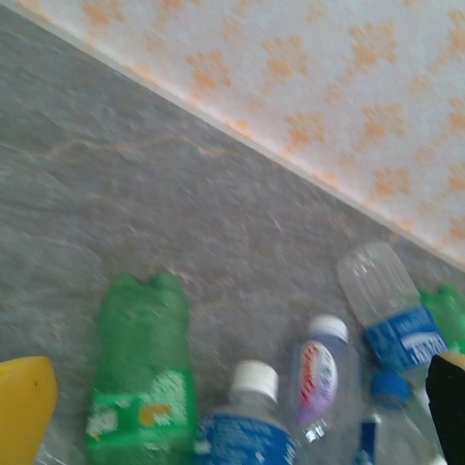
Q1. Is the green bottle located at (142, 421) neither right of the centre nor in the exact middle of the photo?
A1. yes

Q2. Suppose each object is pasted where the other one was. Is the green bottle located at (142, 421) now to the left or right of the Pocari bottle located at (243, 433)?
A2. right

